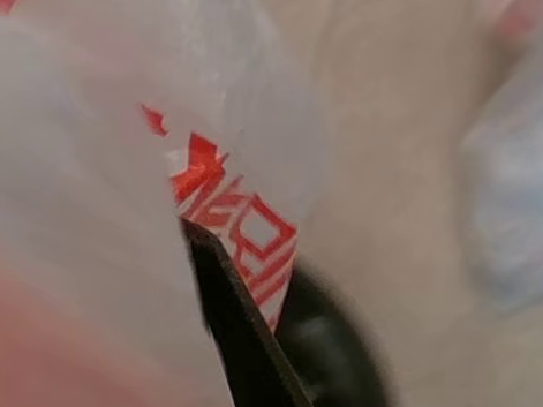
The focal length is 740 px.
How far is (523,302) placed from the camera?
675 mm

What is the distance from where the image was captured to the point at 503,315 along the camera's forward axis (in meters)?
0.672

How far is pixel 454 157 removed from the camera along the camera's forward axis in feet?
2.361

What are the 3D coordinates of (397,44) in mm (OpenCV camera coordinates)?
(111, -147, 761)

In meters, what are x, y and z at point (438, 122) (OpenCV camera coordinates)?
(0.144, -0.070, 0.731)

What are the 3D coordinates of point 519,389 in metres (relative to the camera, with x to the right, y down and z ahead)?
(0.196, 0.153, 0.653)

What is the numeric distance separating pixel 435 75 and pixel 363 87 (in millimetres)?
63

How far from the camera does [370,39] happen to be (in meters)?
0.764

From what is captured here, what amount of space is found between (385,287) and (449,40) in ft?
0.796

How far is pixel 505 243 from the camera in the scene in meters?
0.648

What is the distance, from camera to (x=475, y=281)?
2.238 feet

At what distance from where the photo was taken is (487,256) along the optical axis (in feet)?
2.165

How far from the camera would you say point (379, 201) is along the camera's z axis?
2.327 feet

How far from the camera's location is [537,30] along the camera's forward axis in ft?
1.901
